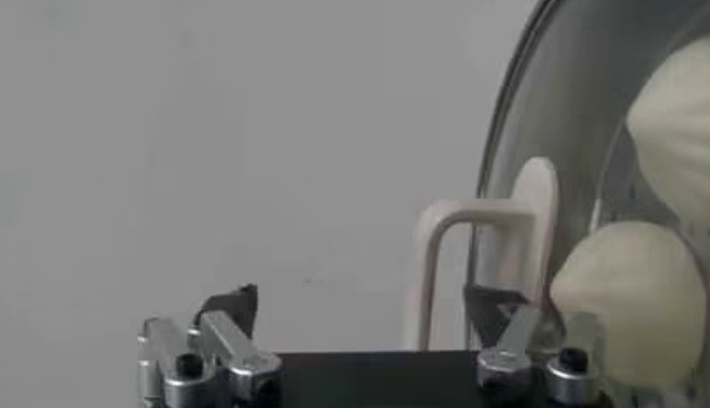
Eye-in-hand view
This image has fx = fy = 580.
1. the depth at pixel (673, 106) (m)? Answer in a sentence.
The range from the camera to pixel (673, 106) is 0.208 meters.
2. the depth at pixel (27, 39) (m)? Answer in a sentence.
The range from the camera to pixel (27, 39) is 0.528 meters.
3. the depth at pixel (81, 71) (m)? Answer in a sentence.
The range from the camera to pixel (81, 71) is 0.536 meters.
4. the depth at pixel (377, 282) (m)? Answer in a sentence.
The range from the camera to pixel (377, 282) is 0.578 meters.
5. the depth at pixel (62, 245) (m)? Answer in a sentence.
The range from the camera to pixel (62, 245) is 0.556 meters.
